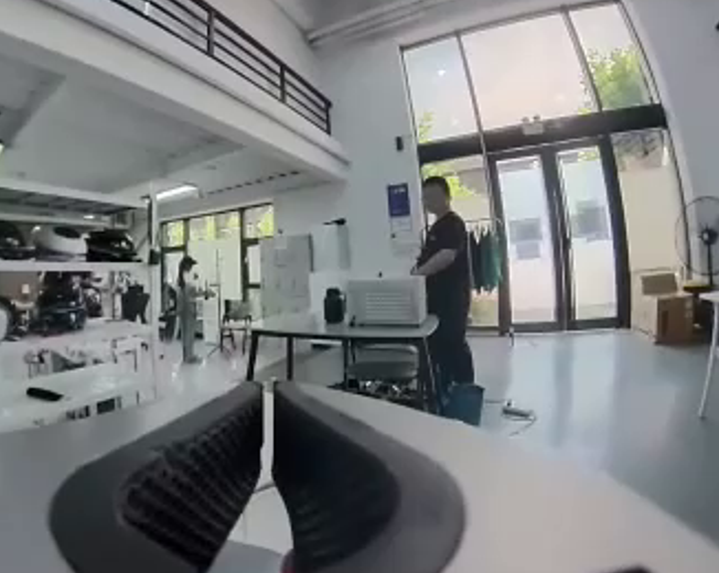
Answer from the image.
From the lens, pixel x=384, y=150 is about 15.2 feet away.
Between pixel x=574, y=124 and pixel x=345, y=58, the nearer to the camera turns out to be pixel x=574, y=124.
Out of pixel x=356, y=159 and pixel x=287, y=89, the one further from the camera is pixel x=356, y=159.
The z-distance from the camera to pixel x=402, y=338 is 5.9 feet.
